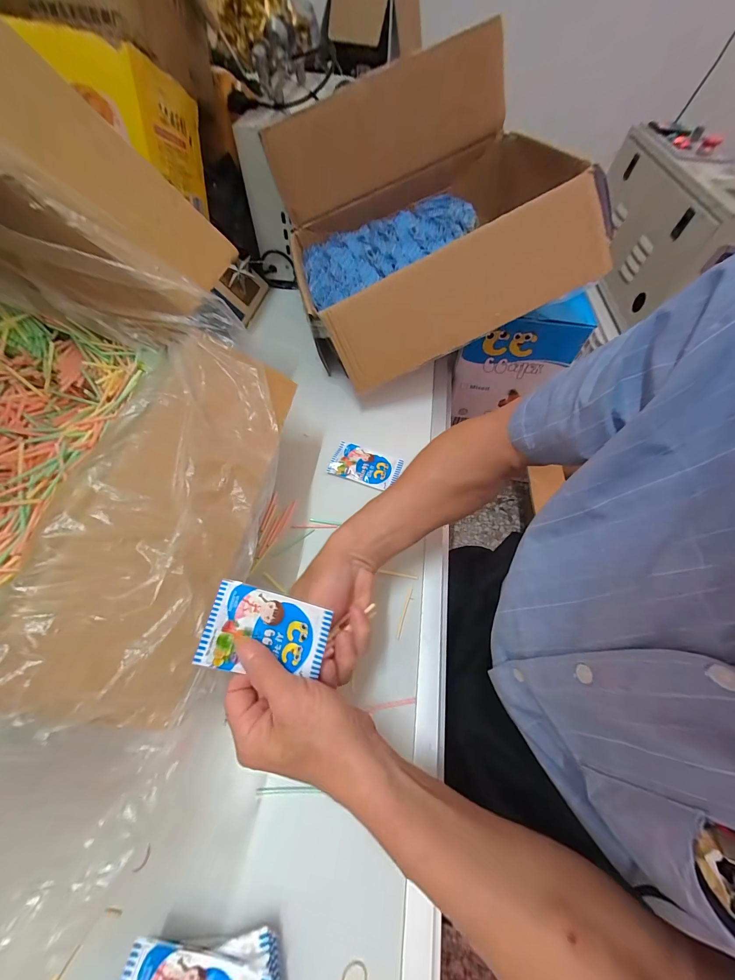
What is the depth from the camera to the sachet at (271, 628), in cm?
27.3
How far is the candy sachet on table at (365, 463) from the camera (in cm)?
51.1
